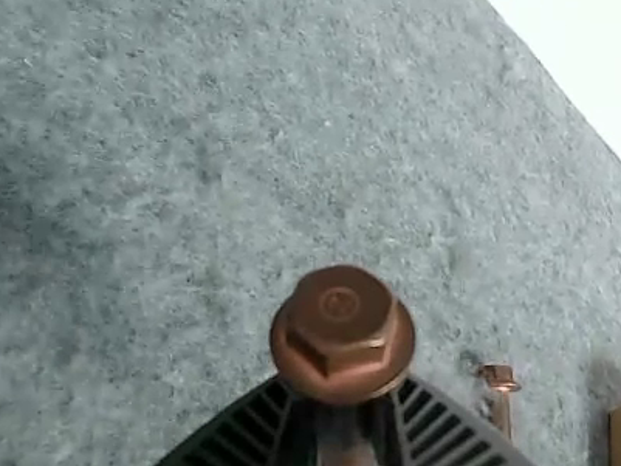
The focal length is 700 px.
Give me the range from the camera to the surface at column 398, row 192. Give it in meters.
0.290 m.
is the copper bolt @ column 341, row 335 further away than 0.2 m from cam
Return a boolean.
False
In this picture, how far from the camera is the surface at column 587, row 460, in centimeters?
30.6 cm.
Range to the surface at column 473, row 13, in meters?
0.391 m.
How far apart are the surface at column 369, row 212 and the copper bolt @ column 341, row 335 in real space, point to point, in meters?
0.173 m.
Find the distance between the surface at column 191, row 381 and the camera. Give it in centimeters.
19.7 cm.
